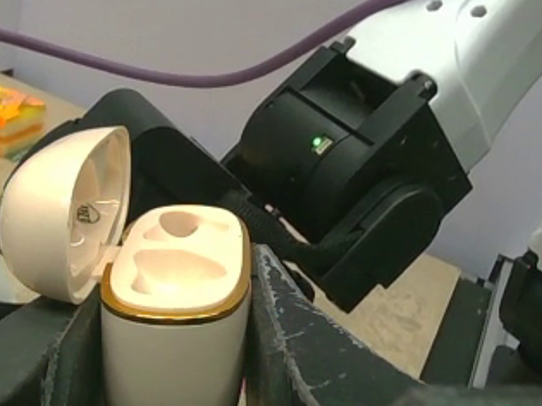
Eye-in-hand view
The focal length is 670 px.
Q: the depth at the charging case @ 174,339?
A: 9.7 cm
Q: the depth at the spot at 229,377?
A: 10.4 cm
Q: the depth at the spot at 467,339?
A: 63.7 cm
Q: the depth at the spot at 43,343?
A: 8.8 cm
